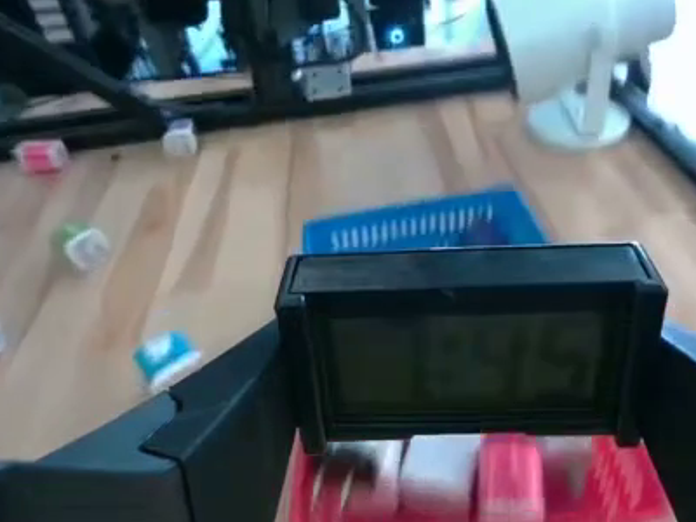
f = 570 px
Tell me the distance between the camera and the point at (562,395). (in centimeters)
9.3
Tell me the distance between the camera and the point at (486,214). (in centimeters)
40.0
Which is at less depth: the point at (470,519) or the point at (314,159)?
point at (470,519)
If I drew a straight line from the point at (486,214) to the point at (470,519), how long would it be, in centimeters?
21.0
which one is more distant the point at (268,512) or the point at (206,272)
point at (206,272)
